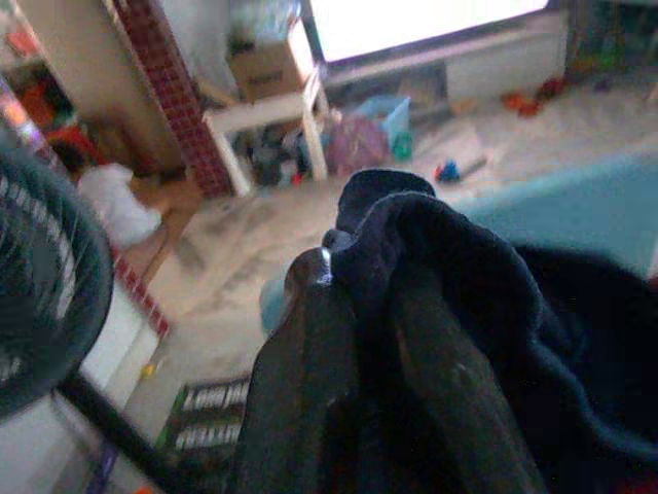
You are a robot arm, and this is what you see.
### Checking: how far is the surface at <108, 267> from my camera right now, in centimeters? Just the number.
43

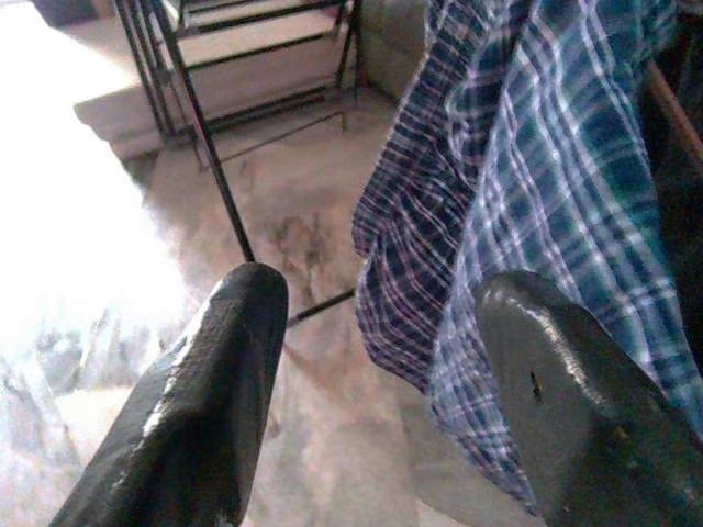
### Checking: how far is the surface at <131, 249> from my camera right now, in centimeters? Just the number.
104

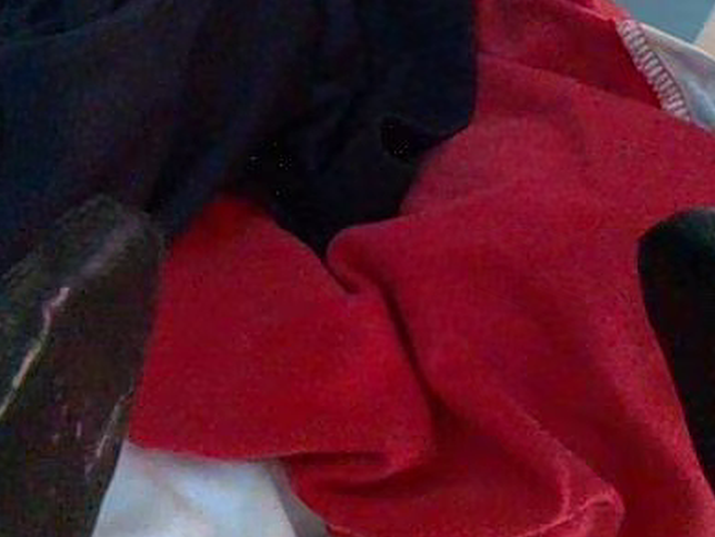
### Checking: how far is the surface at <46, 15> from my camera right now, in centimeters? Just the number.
16

